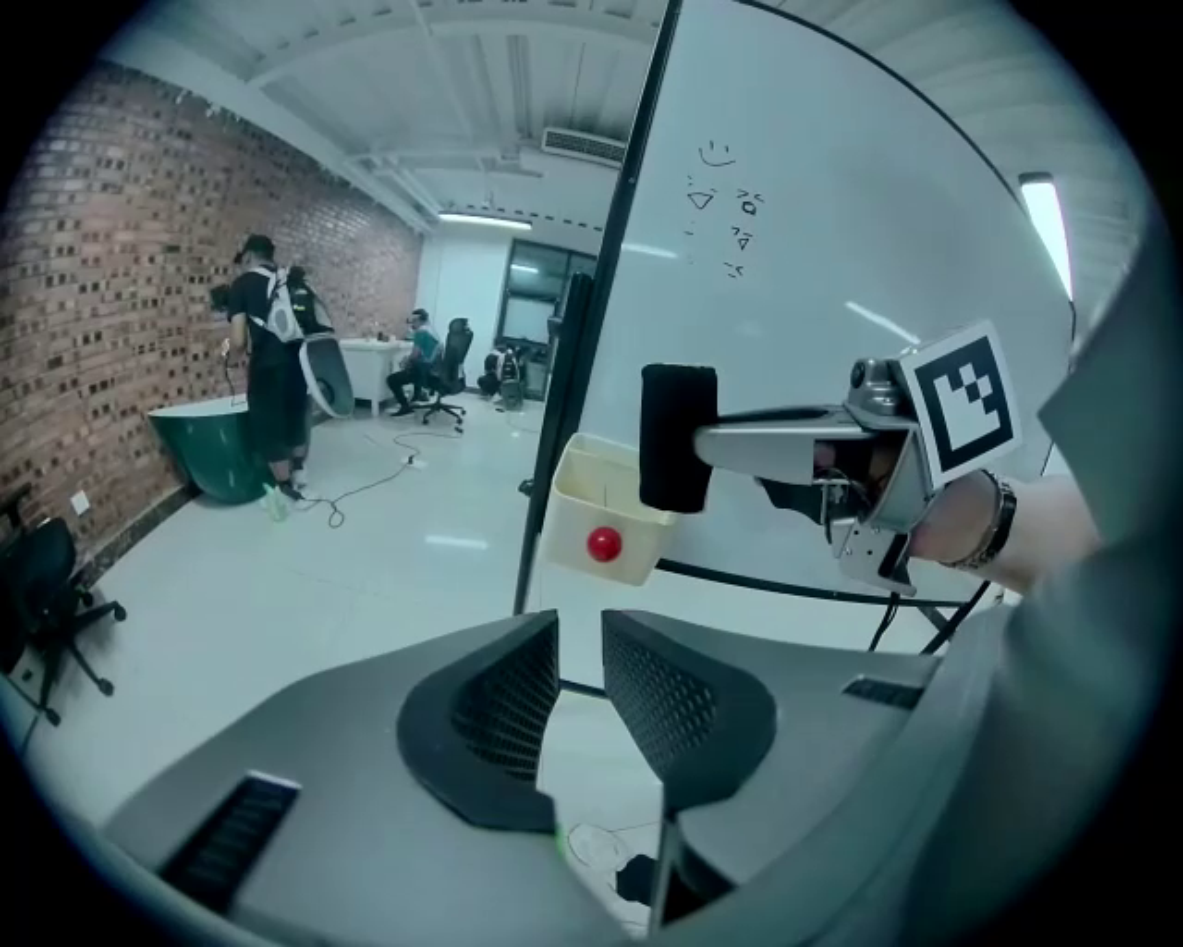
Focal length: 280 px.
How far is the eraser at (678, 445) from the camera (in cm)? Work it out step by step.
Physical span ≈ 10.1 cm
Endpoints: (675, 511), (682, 365)
Span in pixels = √((682 − 675)² + (511 − 365)²) = 146 px
Distance = focal length × physical span / span in pixels = 280 × 10.1 / 146 = 19.4 cm
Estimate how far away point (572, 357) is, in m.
0.280
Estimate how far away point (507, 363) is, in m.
3.488
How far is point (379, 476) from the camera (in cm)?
174.9
